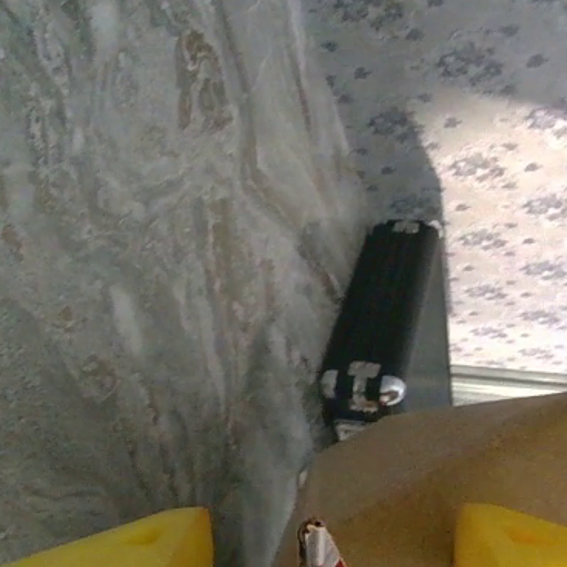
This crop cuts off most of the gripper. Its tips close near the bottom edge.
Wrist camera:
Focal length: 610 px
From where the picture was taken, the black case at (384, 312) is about 490 mm away.
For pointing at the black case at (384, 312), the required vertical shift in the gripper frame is down.
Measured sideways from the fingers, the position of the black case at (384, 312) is 45 mm right.
